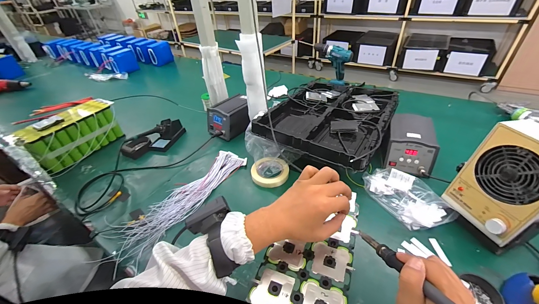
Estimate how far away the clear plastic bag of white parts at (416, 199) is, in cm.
61.7
